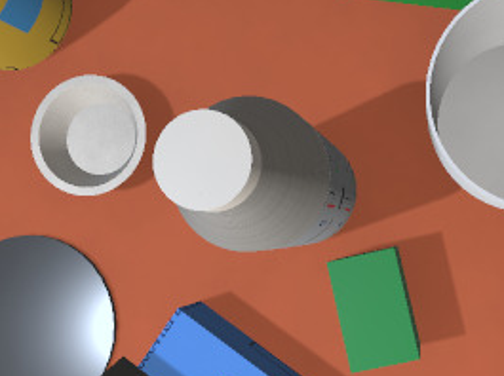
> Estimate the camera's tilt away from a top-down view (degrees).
about 14 deg
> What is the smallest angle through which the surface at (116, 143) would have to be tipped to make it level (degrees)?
about 0 deg
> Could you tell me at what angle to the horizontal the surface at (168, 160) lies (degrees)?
about 0 deg
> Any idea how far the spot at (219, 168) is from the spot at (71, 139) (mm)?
about 222 millimetres
